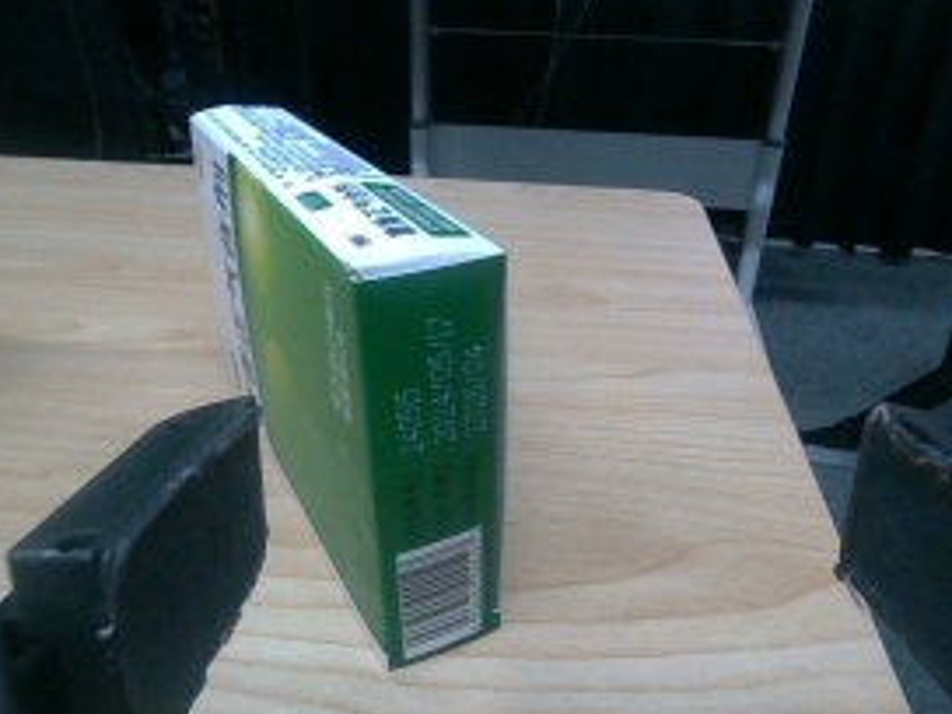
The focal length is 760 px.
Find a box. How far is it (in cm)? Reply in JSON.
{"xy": [358, 278], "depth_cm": 11.9}
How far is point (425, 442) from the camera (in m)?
0.139
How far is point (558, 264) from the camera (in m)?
0.378
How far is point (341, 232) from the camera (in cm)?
13.2
